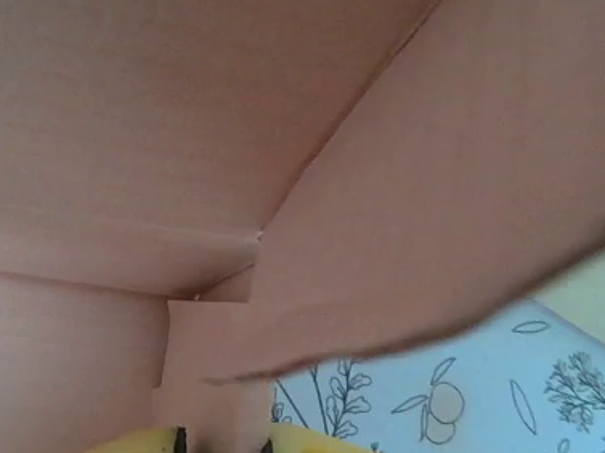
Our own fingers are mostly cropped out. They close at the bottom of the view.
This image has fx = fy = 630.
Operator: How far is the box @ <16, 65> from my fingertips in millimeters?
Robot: 63 millimetres
